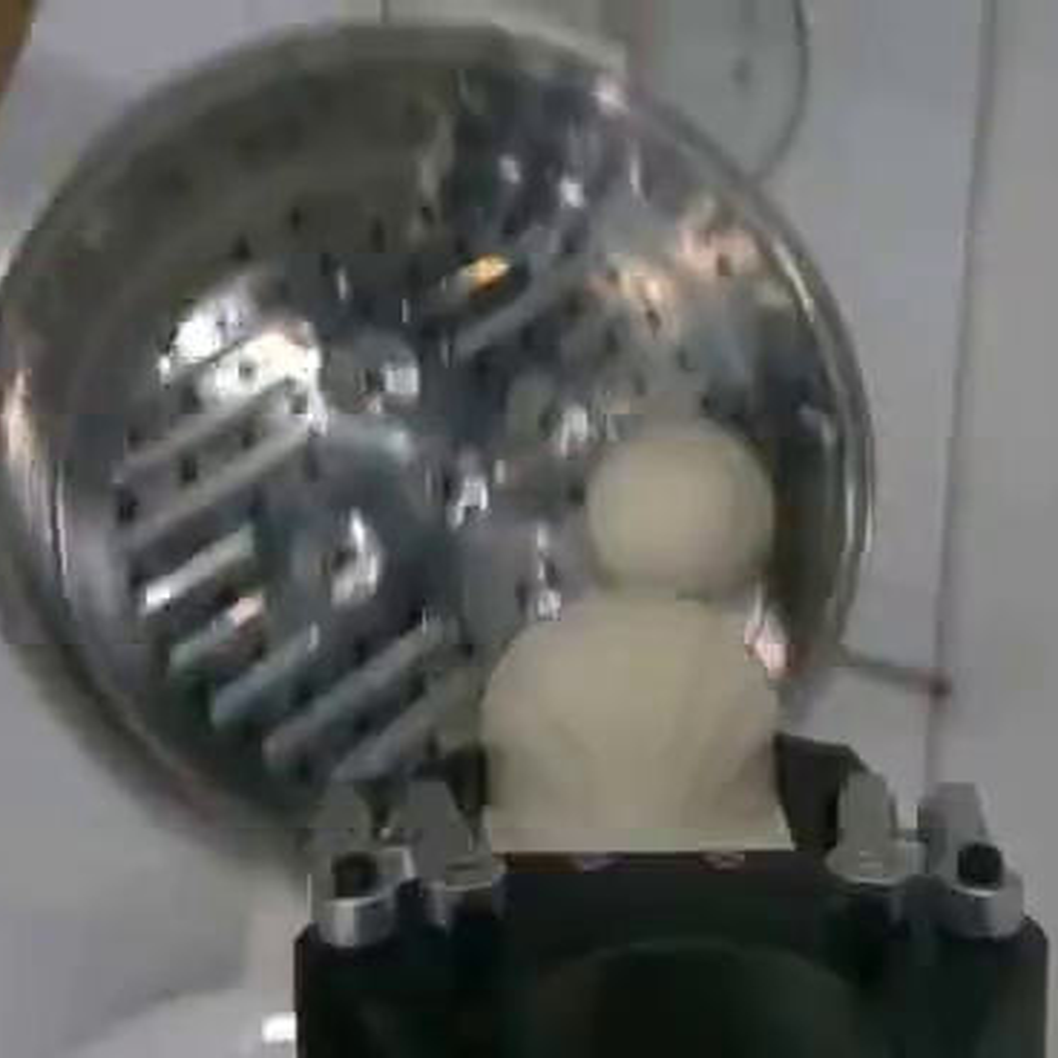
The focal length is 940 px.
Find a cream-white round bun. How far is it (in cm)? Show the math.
Location: (682, 501)
Opposite edges: (587, 508), (771, 508)
Size in pixels = 771 − 587 = 184 px
True size ≈ 7.2 cm
Distance from the camera = focal length × true size / size in pixels = 940 × 7.2 / 184 = 36.8 cm
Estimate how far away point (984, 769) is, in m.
0.561
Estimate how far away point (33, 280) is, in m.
0.289
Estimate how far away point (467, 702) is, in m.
0.359
